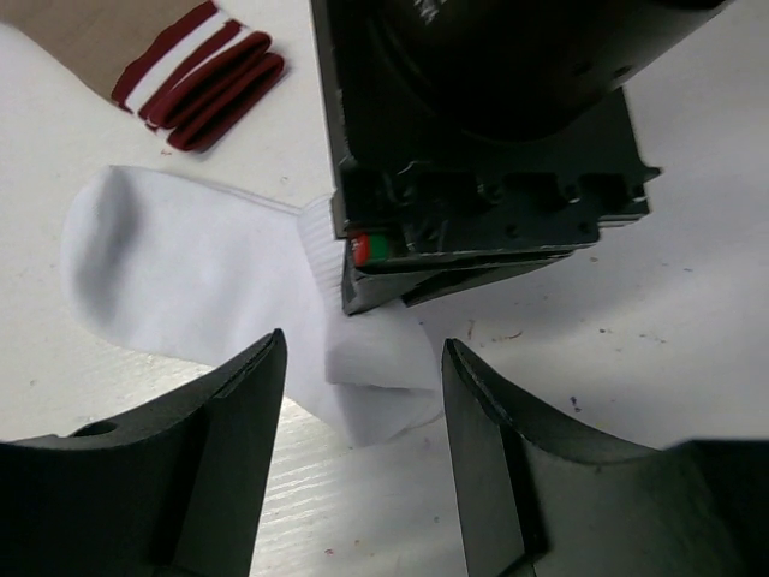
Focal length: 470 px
Q1. Would cropping away the left half of this picture keep the striped cuff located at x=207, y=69 in view?
A1. no

Q2. Ignoring the half of the frame that the striped cuff is missing from, which half remains to look at, left or right?
A2. left

Q3. Suppose a robot drags the white fabric located at x=183, y=269 a little to the left. Relative to the image, is that away from the centre or toward the centre?
A3. away from the centre

